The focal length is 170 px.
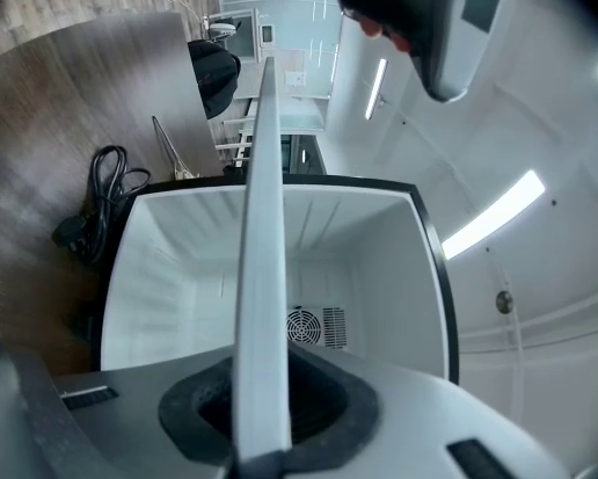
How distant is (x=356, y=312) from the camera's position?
344 mm

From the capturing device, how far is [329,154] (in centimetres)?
390.9

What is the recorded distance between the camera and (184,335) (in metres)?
0.23

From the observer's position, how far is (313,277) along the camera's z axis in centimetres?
37.2

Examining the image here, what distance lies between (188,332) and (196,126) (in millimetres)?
550

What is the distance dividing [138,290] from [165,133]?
12.72 inches

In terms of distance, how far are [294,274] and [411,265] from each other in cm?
22.3

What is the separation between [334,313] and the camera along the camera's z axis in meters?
0.34

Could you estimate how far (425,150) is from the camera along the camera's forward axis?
258.0 cm

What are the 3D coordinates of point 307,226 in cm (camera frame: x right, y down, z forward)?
(1.5, -2.1, 29.1)

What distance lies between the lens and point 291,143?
15.044 feet

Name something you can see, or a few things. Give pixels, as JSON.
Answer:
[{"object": "shelf", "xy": [261, 255]}, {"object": "black cable", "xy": [101, 211]}]

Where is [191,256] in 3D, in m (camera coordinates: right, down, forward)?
(-0.198, 0.029, 0.287)

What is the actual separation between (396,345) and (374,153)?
4748mm

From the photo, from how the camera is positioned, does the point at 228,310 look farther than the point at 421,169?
No

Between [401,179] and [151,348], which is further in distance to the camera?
[401,179]

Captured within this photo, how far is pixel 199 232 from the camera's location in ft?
0.80

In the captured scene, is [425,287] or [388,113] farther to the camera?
[388,113]
